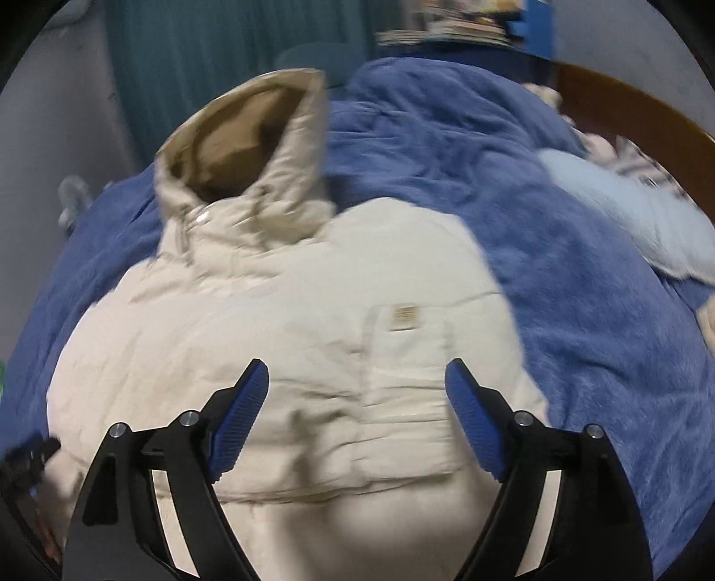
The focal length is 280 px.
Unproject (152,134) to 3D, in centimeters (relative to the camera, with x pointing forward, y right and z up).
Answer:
(147.0, -166.3, 129.4)

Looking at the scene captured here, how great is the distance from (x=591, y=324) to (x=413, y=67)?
26.31 inches

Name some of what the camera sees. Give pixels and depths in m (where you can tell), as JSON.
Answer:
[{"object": "wooden headboard", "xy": [626, 103]}, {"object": "sleeve cuff", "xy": [404, 429], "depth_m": 0.150}]

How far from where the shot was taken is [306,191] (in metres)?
0.31

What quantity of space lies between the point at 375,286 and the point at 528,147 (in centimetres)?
47.1

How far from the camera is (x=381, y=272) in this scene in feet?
0.78

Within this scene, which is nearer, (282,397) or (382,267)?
(282,397)

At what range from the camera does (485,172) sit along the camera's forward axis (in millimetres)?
376

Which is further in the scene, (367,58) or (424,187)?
(367,58)

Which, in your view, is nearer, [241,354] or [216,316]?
[241,354]

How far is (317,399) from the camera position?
0.536 ft

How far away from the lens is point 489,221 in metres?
0.33

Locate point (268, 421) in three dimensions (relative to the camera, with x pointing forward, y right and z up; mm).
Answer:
(150, -55, -78)

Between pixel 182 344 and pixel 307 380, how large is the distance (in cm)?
11.4

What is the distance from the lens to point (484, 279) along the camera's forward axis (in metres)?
0.21

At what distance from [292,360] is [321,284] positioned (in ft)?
0.26

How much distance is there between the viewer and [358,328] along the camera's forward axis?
0.20 m

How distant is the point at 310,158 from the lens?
0.30m
